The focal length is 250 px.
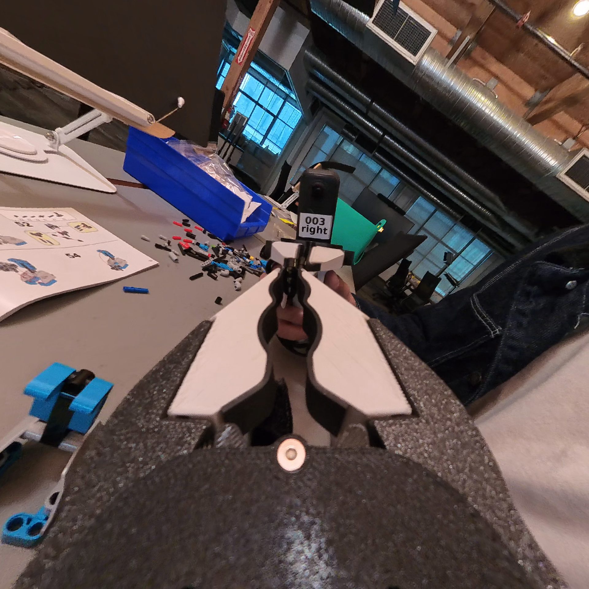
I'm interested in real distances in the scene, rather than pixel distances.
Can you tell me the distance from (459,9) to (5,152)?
14.905ft

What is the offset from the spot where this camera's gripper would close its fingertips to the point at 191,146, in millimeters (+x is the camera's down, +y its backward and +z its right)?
(-336, -433, -243)

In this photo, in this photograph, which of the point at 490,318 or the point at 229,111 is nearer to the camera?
the point at 490,318

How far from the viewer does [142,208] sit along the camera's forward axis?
437 mm

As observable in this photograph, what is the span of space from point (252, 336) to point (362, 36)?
162.12 inches

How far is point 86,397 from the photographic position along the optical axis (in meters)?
0.101

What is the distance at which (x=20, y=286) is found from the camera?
0.184 meters

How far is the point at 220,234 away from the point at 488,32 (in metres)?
4.331

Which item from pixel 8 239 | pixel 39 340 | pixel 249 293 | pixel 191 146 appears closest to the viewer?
pixel 249 293

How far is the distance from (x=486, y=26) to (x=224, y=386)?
458.1cm

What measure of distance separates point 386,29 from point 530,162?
7.208ft

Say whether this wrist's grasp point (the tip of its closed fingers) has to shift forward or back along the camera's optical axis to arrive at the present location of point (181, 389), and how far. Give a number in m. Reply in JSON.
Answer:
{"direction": "back", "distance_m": 0.084}

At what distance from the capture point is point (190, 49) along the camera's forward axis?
1.326 ft

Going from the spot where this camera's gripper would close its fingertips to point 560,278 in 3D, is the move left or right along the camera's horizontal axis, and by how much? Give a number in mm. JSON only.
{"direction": "right", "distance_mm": 298}

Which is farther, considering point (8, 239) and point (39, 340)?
point (8, 239)

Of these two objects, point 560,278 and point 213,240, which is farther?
point 213,240

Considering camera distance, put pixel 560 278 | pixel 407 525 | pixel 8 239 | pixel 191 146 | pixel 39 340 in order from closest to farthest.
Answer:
pixel 407 525, pixel 39 340, pixel 8 239, pixel 560 278, pixel 191 146

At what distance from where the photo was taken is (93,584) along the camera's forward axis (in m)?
0.037

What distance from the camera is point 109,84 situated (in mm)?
317

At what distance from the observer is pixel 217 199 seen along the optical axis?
1.646ft

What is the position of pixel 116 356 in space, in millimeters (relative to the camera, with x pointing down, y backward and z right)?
(50, -198, -143)

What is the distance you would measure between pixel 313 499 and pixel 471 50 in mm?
4778

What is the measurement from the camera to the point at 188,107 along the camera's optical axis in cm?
43.5

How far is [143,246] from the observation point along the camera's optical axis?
1.133 ft

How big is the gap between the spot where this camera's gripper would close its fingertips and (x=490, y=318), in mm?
311

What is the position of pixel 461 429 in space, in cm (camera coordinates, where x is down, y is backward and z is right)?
(3.3, -6.0, 4.0)

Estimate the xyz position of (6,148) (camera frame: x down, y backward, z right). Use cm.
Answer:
(-19.0, -32.2, -37.4)
